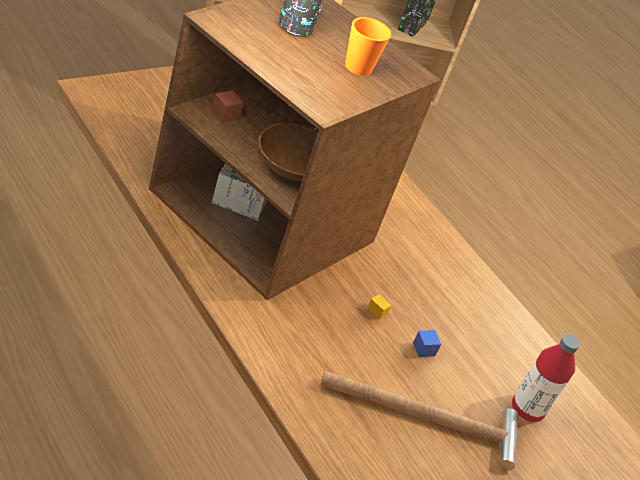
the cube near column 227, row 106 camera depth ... 1.79 metres
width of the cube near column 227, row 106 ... 0.05 metres
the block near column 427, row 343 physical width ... 0.05 metres
